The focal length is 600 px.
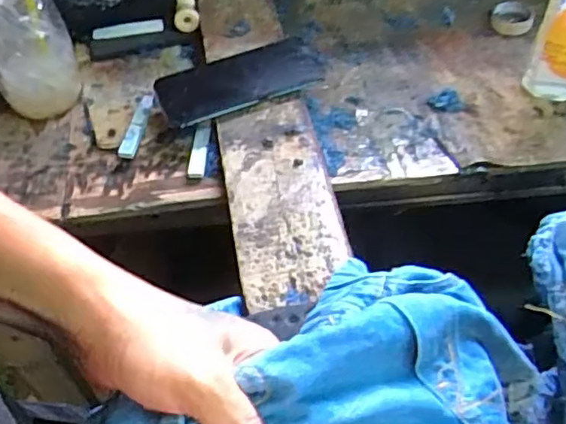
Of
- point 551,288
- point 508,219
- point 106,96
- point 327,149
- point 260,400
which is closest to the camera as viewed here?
point 260,400

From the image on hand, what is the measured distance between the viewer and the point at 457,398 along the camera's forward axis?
377 millimetres

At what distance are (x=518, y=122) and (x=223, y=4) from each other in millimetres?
366

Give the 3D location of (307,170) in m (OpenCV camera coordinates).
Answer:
(0.022, -0.038, 0.551)

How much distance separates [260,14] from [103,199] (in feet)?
0.959

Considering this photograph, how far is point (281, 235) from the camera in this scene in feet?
1.681

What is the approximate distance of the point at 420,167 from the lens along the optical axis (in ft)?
1.931

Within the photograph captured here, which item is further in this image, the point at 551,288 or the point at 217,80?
the point at 217,80

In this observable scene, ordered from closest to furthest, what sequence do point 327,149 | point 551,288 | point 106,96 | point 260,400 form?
point 260,400
point 551,288
point 327,149
point 106,96

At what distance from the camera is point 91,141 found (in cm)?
62.7

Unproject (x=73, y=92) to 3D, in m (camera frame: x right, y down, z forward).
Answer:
(-0.228, -0.131, 0.645)

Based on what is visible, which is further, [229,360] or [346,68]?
[346,68]

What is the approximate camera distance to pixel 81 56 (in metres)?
0.706

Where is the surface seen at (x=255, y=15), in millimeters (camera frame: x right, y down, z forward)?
(-32, -232, 702)

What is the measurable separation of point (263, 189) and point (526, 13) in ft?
1.363

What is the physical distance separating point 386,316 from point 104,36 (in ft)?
1.747

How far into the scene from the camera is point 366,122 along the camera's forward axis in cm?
62.8

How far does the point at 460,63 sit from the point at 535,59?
93 mm

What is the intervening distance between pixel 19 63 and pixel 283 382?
0.472 metres

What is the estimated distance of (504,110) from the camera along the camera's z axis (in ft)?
2.079

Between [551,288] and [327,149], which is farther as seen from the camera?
[327,149]

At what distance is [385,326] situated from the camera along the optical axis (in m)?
0.336

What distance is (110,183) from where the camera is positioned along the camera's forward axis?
0.589 meters
